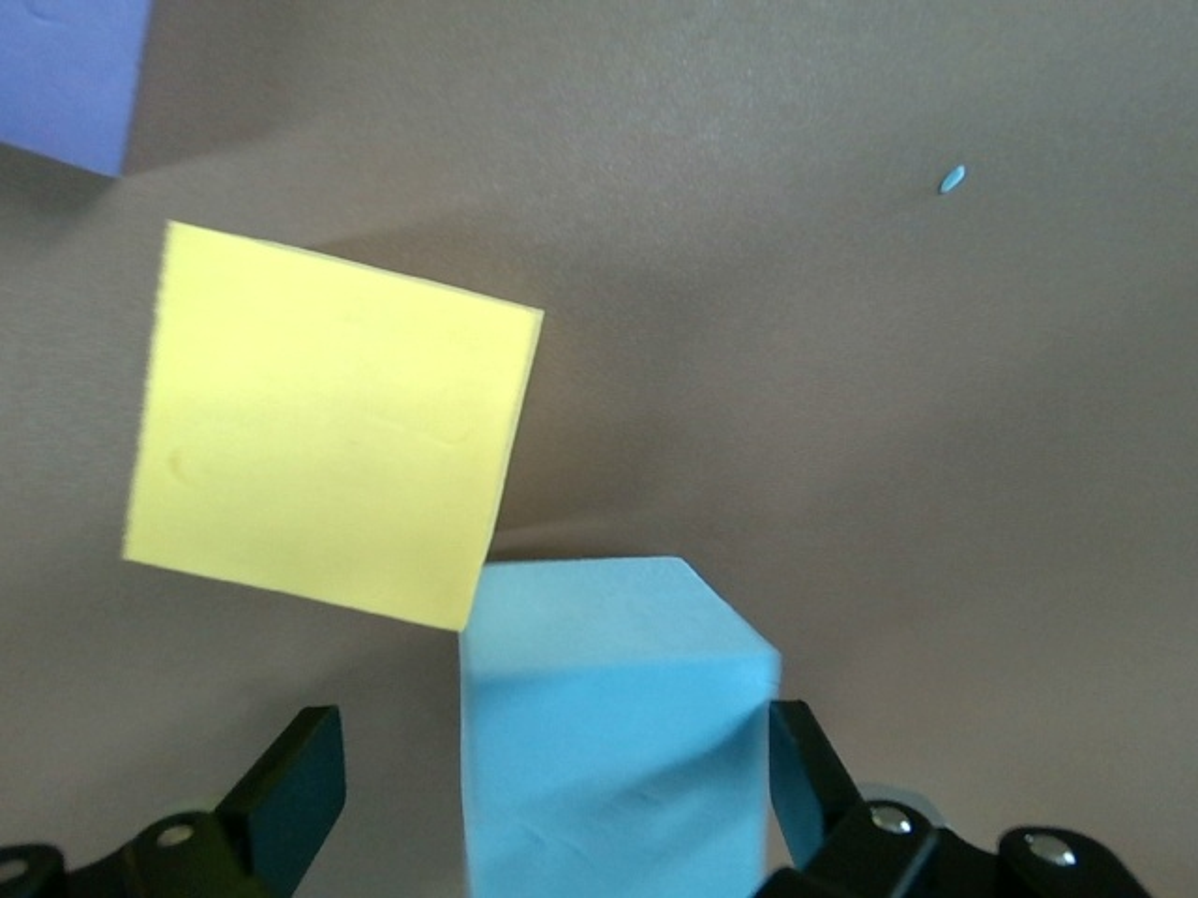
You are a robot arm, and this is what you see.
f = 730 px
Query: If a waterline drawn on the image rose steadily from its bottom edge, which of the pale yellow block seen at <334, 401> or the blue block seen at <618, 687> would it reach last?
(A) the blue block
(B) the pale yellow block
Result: (B)
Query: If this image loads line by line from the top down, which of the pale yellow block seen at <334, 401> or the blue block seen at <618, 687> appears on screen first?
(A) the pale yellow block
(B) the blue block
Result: (A)
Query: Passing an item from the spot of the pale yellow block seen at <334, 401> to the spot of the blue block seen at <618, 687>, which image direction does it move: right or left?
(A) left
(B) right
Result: (B)
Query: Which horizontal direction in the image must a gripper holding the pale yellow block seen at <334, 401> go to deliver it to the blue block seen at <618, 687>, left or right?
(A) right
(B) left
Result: (A)
